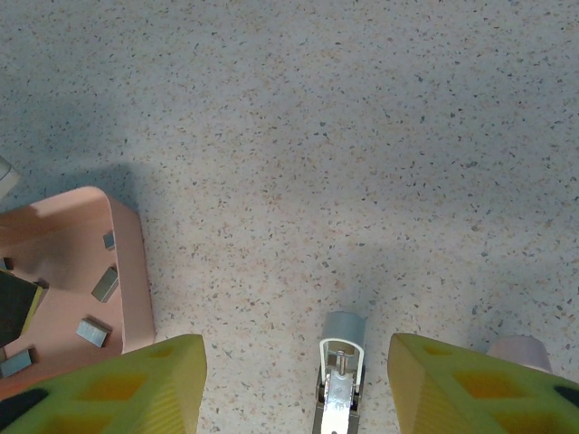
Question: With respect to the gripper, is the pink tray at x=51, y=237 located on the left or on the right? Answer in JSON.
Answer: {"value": "left"}

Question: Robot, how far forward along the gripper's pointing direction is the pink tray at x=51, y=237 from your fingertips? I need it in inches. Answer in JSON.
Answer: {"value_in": 7.5}

